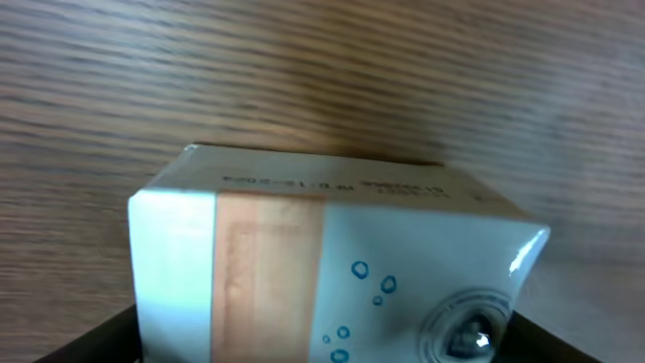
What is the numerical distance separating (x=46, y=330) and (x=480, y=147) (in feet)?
0.477

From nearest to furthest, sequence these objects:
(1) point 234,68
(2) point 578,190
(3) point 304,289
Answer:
(3) point 304,289
(1) point 234,68
(2) point 578,190

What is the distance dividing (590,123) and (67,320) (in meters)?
0.174

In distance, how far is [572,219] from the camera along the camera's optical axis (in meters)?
0.110

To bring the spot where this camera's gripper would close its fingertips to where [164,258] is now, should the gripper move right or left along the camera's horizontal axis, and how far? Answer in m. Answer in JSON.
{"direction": "left", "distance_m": 0.028}

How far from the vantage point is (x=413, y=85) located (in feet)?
0.296

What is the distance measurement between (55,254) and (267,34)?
0.286 ft

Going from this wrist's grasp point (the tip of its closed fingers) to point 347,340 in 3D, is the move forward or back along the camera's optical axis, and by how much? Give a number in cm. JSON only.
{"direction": "back", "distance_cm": 3.0}

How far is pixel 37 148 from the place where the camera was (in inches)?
3.34

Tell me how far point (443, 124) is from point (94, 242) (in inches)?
4.22

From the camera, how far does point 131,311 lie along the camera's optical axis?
0.072 m

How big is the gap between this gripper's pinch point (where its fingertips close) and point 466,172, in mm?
57

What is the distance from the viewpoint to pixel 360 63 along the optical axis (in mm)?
87

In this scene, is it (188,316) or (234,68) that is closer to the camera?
(188,316)

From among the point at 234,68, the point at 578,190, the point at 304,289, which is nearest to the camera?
the point at 304,289

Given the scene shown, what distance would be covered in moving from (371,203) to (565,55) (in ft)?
0.260

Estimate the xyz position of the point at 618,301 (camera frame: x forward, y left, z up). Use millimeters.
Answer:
(125, -113, -46)

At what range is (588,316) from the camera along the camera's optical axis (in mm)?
125

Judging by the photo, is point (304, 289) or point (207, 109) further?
point (207, 109)

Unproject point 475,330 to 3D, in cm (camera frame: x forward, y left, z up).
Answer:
(6.7, -3.1, -3.1)

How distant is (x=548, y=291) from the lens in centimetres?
11.9

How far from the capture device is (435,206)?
6.3 centimetres

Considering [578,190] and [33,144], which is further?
[578,190]

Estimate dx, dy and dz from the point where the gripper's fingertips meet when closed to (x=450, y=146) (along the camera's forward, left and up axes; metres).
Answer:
(0.002, -0.039, 0.044)

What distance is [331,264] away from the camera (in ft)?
0.201

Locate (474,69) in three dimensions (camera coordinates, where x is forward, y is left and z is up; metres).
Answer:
(0.091, -0.042, 0.032)

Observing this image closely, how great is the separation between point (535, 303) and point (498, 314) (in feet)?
0.230
